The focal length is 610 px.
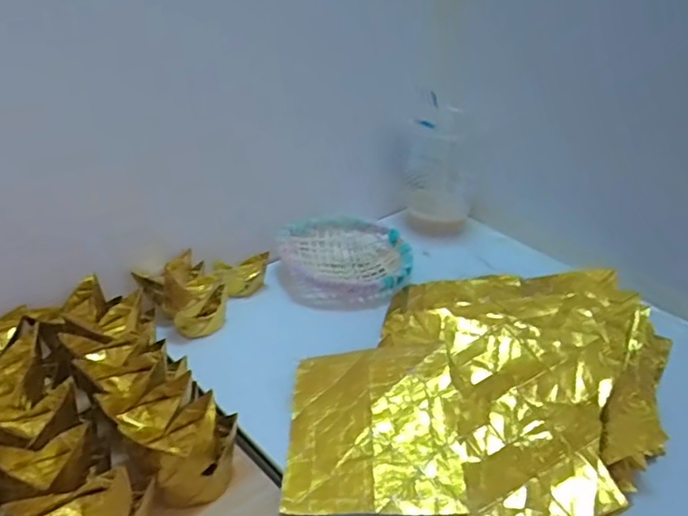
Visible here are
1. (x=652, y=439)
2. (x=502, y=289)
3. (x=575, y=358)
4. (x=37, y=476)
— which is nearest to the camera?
(x=37, y=476)

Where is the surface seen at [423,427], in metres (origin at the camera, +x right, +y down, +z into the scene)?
(0.053, 0.112, 0.404)

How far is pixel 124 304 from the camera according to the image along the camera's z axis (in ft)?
1.524

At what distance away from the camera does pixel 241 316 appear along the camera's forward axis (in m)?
0.535

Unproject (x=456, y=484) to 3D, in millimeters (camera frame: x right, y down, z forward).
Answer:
(69, 139, 377)

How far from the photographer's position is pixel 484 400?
0.418m

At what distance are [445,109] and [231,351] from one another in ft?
1.084

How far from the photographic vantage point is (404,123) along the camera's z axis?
25.65 inches

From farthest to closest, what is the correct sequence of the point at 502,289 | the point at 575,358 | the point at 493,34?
the point at 493,34 → the point at 502,289 → the point at 575,358

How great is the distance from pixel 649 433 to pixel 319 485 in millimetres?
210

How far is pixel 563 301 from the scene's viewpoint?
0.475 metres

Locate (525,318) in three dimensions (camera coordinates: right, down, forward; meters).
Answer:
(0.139, 0.047, 0.472)

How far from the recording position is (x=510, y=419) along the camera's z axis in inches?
16.18

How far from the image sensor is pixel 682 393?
1.885 feet

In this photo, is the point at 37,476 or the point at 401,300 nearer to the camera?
the point at 37,476

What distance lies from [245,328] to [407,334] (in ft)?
0.474

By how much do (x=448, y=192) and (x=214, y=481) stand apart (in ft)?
1.254

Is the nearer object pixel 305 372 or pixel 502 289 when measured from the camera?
pixel 305 372

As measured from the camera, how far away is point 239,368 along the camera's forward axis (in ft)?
1.666

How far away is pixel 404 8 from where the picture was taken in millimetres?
624

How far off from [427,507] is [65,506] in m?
0.203

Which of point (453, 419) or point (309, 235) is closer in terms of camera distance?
point (453, 419)

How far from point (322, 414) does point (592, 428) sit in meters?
0.177
